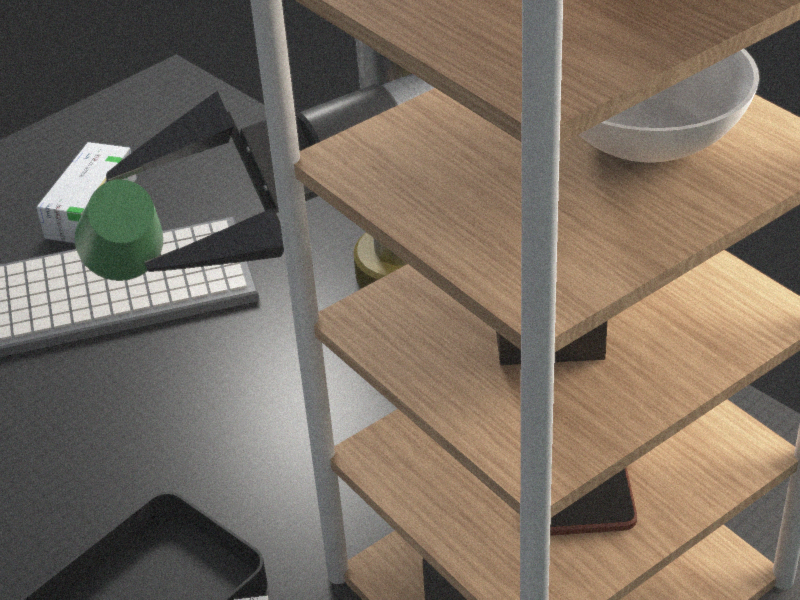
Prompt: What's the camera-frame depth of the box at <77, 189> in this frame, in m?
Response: 1.48

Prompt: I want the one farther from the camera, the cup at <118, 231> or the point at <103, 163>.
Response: point at <103, 163>

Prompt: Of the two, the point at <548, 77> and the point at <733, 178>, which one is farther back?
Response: point at <733, 178>

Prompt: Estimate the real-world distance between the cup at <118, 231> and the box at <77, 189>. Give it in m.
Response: 0.44

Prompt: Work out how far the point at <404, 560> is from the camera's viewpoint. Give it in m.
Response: 1.13

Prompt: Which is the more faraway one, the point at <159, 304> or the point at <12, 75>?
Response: point at <12, 75>

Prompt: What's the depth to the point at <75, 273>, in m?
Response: 1.42

